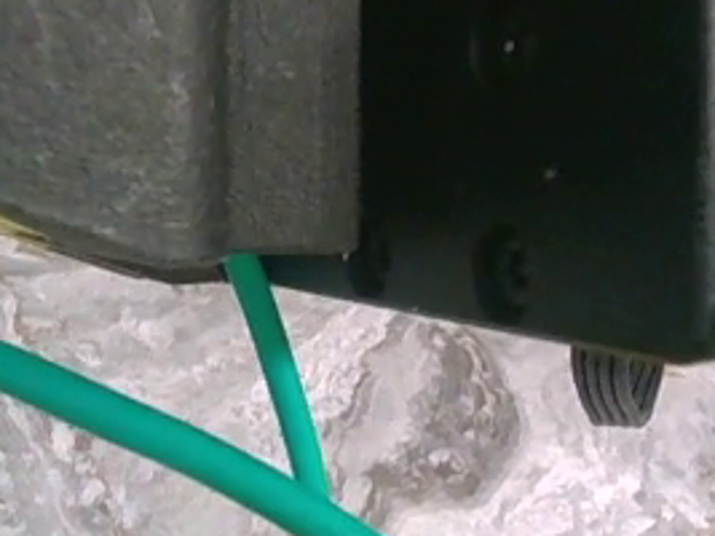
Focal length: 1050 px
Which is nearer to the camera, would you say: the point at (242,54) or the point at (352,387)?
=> The point at (242,54).
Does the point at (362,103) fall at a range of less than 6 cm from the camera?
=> No.
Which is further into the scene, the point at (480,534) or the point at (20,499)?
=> The point at (480,534).
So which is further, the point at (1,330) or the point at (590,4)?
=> The point at (1,330).
